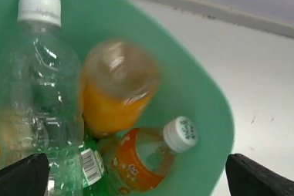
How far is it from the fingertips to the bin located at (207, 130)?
11.6 centimetres
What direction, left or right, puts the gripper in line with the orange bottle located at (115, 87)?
left
